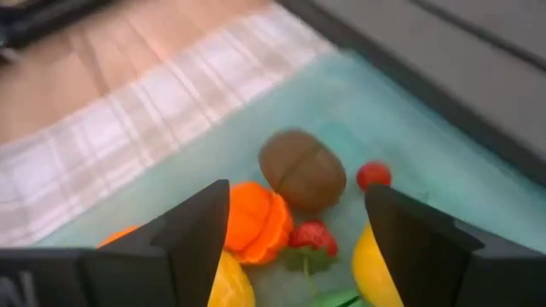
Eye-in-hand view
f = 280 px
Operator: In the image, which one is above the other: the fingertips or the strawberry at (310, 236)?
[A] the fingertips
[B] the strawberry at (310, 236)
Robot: [A] the fingertips
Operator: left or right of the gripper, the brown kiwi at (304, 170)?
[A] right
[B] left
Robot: [A] right
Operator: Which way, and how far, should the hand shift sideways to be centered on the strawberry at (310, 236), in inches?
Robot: 0.6 in right
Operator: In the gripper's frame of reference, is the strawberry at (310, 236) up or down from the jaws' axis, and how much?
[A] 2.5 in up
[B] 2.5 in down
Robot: [B] 2.5 in down
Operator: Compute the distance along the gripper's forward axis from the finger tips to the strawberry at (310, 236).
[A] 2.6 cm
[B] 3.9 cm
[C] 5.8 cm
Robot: [C] 5.8 cm
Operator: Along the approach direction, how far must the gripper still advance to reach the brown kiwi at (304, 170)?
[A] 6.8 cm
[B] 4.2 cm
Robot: [A] 6.8 cm
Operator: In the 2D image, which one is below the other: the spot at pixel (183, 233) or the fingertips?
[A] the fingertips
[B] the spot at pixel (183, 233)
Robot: [B] the spot at pixel (183, 233)
